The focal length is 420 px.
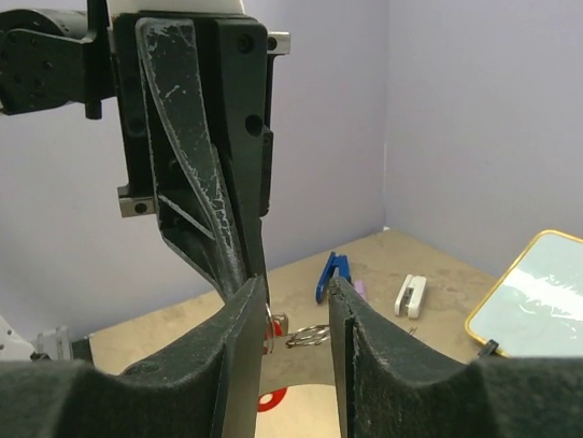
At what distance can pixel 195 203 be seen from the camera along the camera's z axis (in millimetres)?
194

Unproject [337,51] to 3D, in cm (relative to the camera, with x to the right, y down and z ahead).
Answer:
(9.1, -33.3, 85.5)

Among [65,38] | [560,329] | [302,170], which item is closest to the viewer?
[65,38]

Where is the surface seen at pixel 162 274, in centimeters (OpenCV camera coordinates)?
(-24.8, 10.8, 81.3)

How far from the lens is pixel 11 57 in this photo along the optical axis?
0.25 meters

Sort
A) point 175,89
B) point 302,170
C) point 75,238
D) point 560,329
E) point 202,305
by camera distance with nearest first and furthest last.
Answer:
point 175,89 → point 560,329 → point 75,238 → point 202,305 → point 302,170

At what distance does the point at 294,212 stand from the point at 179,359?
0.85 m

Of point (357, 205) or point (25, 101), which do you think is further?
point (357, 205)

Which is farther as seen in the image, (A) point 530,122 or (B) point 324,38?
(B) point 324,38

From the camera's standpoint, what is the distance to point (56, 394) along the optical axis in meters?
0.03

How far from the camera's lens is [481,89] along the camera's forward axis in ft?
2.41

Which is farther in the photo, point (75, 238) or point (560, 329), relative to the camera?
point (75, 238)

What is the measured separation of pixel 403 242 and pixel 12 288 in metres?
0.77

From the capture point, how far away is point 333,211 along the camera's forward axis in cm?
97.8

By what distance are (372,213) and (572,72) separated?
1.709 ft

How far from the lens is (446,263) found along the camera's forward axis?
0.86 m

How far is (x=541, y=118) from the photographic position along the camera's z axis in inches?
25.78

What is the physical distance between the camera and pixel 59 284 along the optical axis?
28.50 inches

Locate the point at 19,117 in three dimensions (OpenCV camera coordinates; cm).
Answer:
(-40.0, -14.9, 62.6)

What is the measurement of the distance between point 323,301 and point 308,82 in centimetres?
42.8

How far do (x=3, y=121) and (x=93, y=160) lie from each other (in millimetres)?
130

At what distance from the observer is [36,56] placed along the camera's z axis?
25.0cm

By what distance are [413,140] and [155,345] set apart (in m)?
0.65
